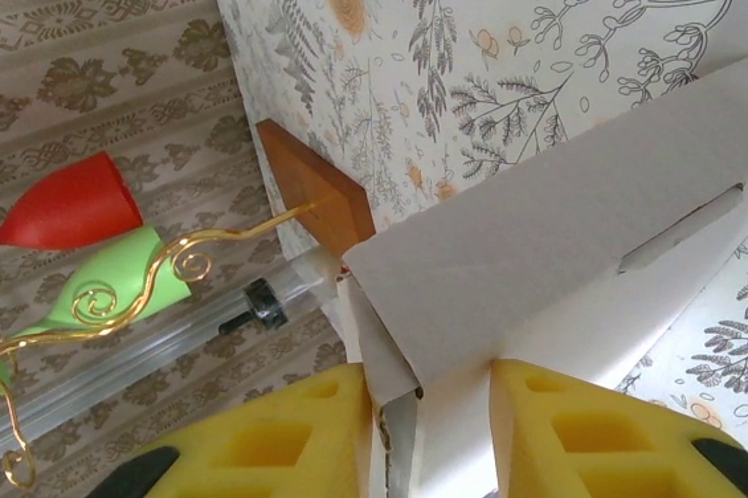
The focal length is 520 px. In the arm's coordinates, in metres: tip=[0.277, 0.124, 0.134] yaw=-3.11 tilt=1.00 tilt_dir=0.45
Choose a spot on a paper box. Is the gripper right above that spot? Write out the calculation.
Paper box: at (560, 264)
Spot straight below the gripper: (434, 387)
Error right in the picture ≈ 0.000 m
Error up in the picture ≈ 0.015 m
Picture right, in the arm's axes = (cos(yaw), sin(yaw)) = (cos(-3.11), sin(-3.11)) = (-1.000, -0.032)
Picture up, in the arm's axes = (-sin(yaw), cos(yaw)) = (0.032, -1.000)
Move = error right × picture right + error up × picture up = 0.000 × (-1.000, -0.032) + 0.015 × (0.032, -1.000) = (0.000, -0.015) m
New position = tip + move = (0.277, 0.124) + (0.000, -0.015) = (0.277, 0.109) m
Length of the move = √(0.000² + (-0.015)²) = 0.015 m
Lined up (within 0.02 m)? 0.015 < 0.02, so yes
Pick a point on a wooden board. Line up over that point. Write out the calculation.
Wooden board: at (339, 220)
Spot straight below the gripper: (434, 387)
Error right in the picture ≈ -0.272 m
Error up in the picture ≈ -0.264 m (as if seen from straight overhead; perspective puts the point's pixel above the landing spot)
Picture right, in the arm's axes = (cos(yaw), sin(yaw)) = (cos(-3.11), sin(-3.11)) = (-1.000, -0.032)
Picture up, in the arm's axes = (-sin(yaw), cos(yaw)) = (0.032, -1.000)
Move = error right × picture right + error up × picture up = -0.272 × (-1.000, -0.032) + (-0.264) × (0.032, -1.000) = (0.264, 0.273) m
New position = tip + move = (0.277, 0.124) + (0.264, 0.273) = (0.541, 0.397) m
Length of the move = √(0.264² + 0.273²) = 0.380 m
Lined up already (within 0.02 m)? 0.380 ≥ 0.02, so no
